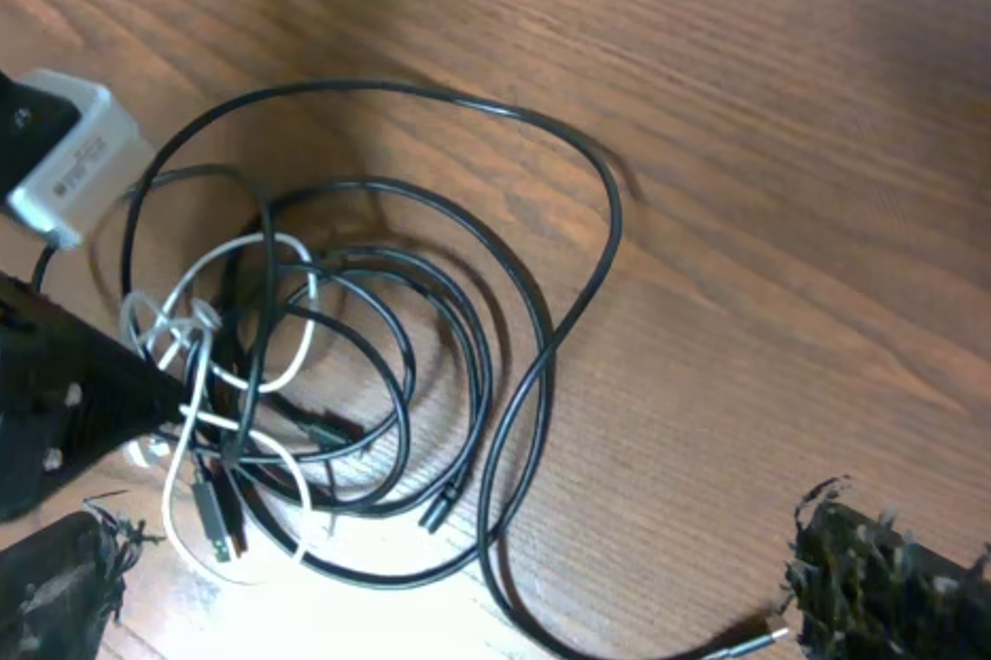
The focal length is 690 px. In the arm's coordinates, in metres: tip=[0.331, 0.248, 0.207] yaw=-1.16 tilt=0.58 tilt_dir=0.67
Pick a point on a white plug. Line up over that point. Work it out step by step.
White plug: at (90, 168)
Where the gripper would land: (525, 476)
Offset right in the image ≈ -0.109 m
Offset up in the image ≈ 0.091 m
Image right, in the arm's axes = (cos(yaw), sin(yaw)) = (cos(-1.16), sin(-1.16)) = (0.399, -0.917)
Image up, in the arm's axes = (-sin(yaw), cos(yaw)) = (0.917, 0.399)
Move = offset right × image right + offset up × image up = -0.109 × (0.399, -0.917) + 0.091 × (0.917, 0.399) = (0.040, 0.136) m
Target = tip + move = (0.331, 0.248) + (0.040, 0.136) = (0.371, 0.384) m
Length of the move = √(0.040² + 0.136²) = 0.142 m
Already lined up (within 0.02 m)? 0.142 ≥ 0.02, so no
